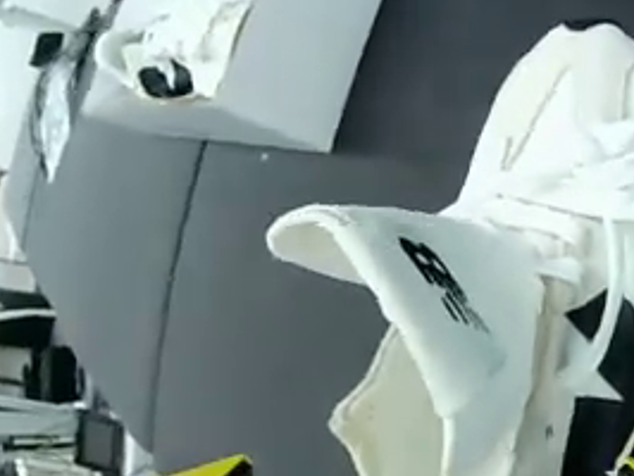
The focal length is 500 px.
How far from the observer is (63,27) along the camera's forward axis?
322.7 cm

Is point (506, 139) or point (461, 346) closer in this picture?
point (461, 346)

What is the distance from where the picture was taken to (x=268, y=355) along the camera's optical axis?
1.226 feet

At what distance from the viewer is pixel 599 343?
0.414ft

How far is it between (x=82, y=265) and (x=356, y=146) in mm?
651

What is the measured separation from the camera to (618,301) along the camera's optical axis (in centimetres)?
13.3

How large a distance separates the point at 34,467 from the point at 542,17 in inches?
97.07

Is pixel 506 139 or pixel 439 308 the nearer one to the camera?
pixel 439 308

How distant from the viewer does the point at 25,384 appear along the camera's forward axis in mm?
3603

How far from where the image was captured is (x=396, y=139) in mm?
310

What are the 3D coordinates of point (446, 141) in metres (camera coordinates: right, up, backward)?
(0.073, 0.056, -0.281)

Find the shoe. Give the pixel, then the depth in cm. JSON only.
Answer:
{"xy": [506, 420], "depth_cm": 10.3}

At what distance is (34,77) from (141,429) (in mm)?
4289

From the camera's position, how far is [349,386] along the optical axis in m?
0.308

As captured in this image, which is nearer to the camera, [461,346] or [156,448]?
[461,346]

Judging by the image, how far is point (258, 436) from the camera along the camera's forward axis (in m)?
0.373

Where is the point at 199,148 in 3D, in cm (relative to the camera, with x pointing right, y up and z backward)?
(-12.6, 9.4, -51.9)

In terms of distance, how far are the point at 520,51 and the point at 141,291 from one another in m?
0.485
